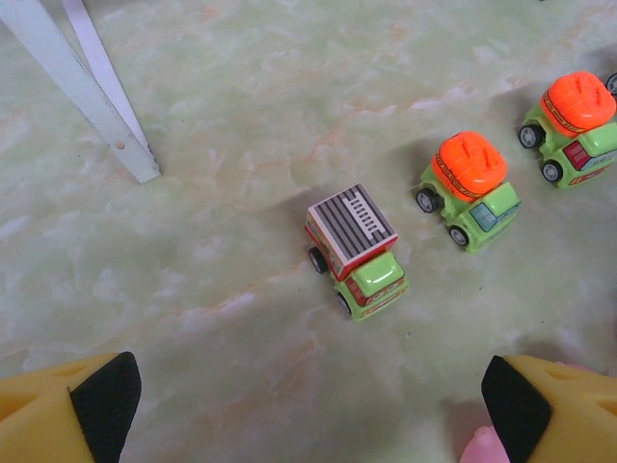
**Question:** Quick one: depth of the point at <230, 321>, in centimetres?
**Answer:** 17.3

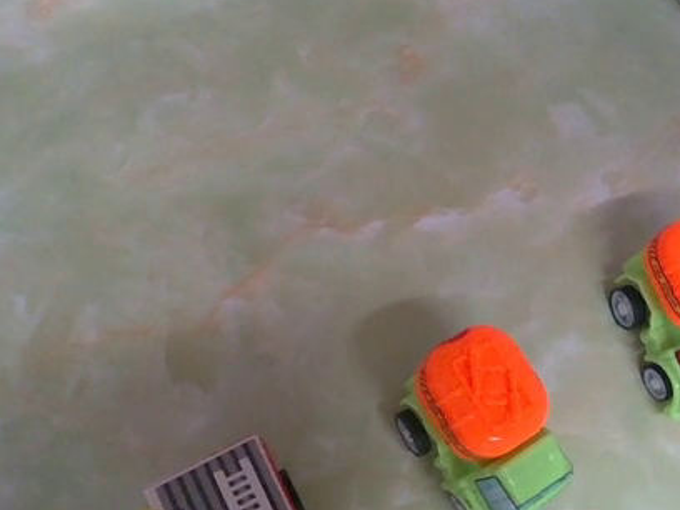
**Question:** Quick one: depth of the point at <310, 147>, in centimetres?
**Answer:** 20.9

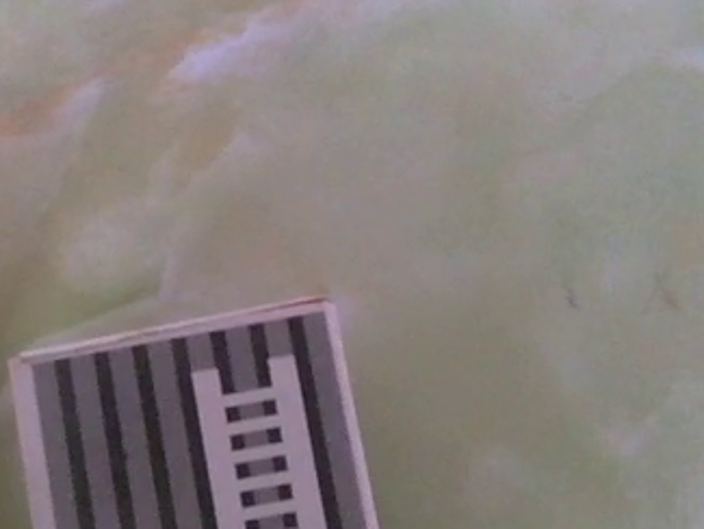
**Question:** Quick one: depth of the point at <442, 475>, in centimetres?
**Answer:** 10.0

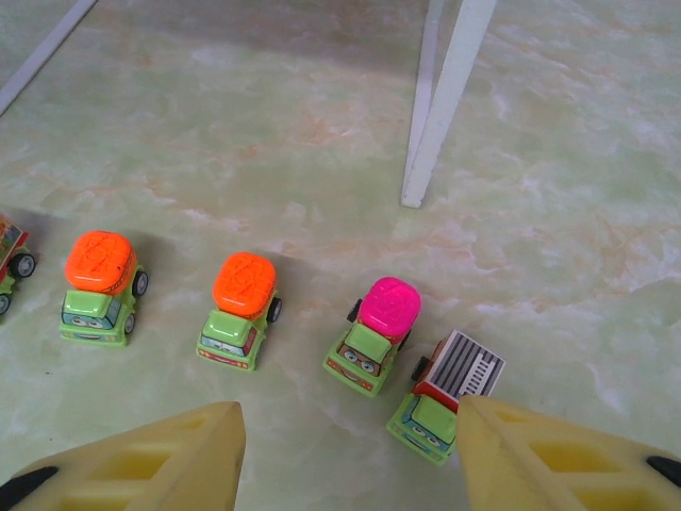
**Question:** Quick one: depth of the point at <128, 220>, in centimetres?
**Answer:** 24.1

